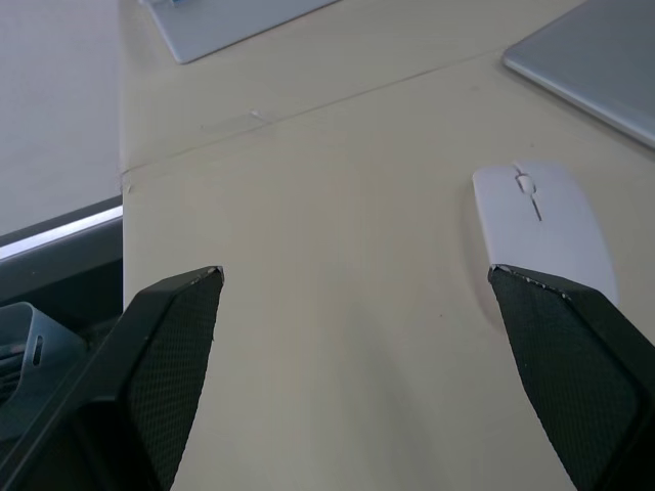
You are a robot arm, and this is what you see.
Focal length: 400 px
Input: What's the depth of the spot at (253, 20) in this frame?
Output: approximately 17.3 inches
Input: What's the depth of the mouse at (542, 220) in this frame?
Output: approximately 8.9 inches
Input: What's the depth of the spot at (495, 72) in this frame?
Output: approximately 13.6 inches
